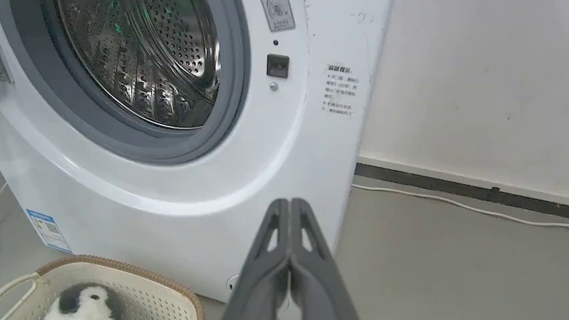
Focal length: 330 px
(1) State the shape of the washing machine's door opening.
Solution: It is round.
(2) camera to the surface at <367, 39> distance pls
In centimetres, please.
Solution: About 28.9 centimetres.
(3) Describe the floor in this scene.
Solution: The floor is a plain, smooth, greyish surface.
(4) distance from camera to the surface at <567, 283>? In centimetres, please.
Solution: About 69.3 centimetres.
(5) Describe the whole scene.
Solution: A white front-loading washing machine with its drum exposed stands near a pale wall. A cream basket holding a black and white fluffy item is in the lower left, and a thin white cable runs along the base of the wall on the right. Dark gripper fingers reach in from the bottom of the view.
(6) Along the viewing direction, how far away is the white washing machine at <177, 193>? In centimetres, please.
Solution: About 49.0 centimetres.
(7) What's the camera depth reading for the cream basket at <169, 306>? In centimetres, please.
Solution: About 51.1 centimetres.
